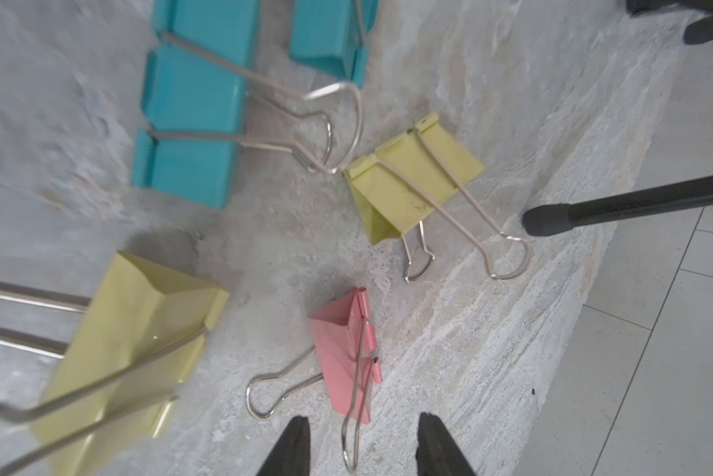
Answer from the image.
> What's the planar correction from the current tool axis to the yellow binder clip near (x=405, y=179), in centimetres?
Go 1.5 centimetres right and 5.2 centimetres up.
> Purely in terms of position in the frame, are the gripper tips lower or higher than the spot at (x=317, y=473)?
The gripper tips are higher in the frame.
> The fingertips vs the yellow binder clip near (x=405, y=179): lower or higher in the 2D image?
In the 2D image, the fingertips appear lower than the yellow binder clip near (x=405, y=179).
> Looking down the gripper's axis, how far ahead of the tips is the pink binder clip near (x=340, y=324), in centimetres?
The pink binder clip near (x=340, y=324): 3.6 centimetres.
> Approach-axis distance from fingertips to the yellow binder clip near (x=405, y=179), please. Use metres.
About 0.060 metres, forward only.
